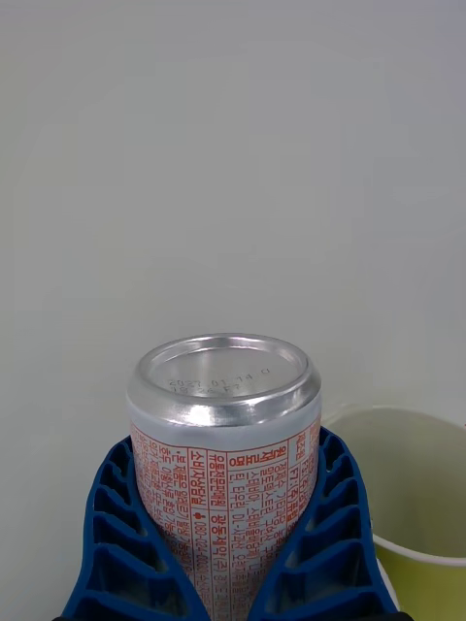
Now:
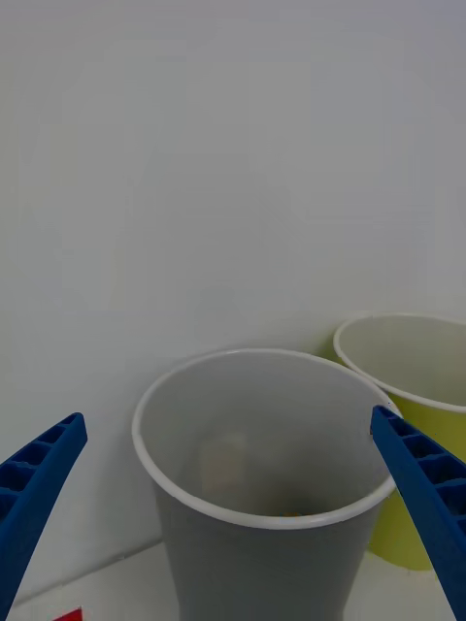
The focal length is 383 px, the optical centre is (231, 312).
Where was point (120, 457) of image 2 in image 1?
out of view
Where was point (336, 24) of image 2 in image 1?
[275, 162]
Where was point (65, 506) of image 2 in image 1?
out of view
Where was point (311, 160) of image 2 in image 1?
[264, 297]
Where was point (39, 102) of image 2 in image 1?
out of view
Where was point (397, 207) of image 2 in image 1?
[354, 311]
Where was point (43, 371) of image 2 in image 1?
out of view
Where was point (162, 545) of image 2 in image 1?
out of view
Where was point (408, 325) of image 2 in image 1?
[377, 419]
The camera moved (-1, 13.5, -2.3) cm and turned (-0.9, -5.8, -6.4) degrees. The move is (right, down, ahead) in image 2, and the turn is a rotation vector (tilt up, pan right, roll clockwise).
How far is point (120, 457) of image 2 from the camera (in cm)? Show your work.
Match in image 1: out of view, so can't triangulate
Depth ≈ 38.1 cm
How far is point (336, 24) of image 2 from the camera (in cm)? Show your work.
Match in image 1: (275, 162)
Lens distortion: small
With the camera's turn undone = (275, 162) rotated by (0.9, 5.8, 6.4) degrees = (333, 160)
Shift in y = 160 - 24 = 136 px
Pixels from centre = 160 - 312 = -152 px
Depth = (focal length * move down - pixels from centre * move ahead) / shift = (383 * 13.5 - (-152) * (-2.3)) / 136 = (5170.5 - 349.6) / 136 = 4820.9 / 136 = 35.4 cm
